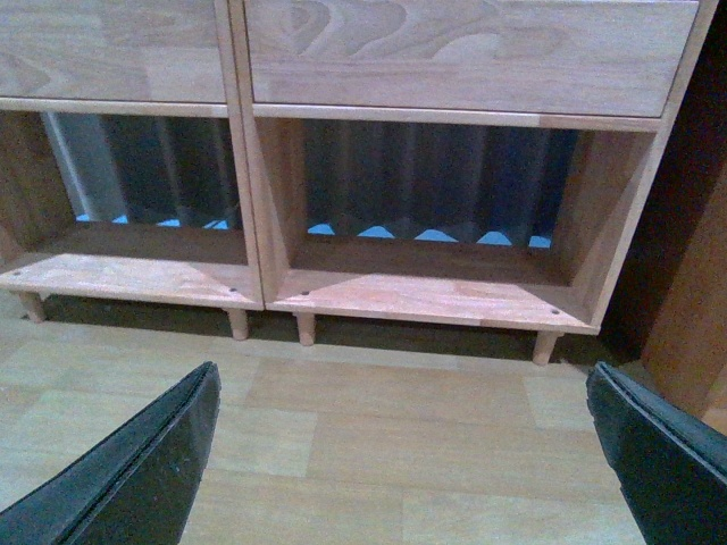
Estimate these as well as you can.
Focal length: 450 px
1. How much distance lies between pixel (716,281) and the wooden panel @ (687,307), point to point? Measure in mm. Format: JSON
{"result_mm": 78}
2. Pixel (527,326) — depth? Measure in mm. Format: JSON
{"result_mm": 834}
3. From this vantage point, how far off is pixel (489,228)? Measure in mm. Format: JSON
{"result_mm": 1085}
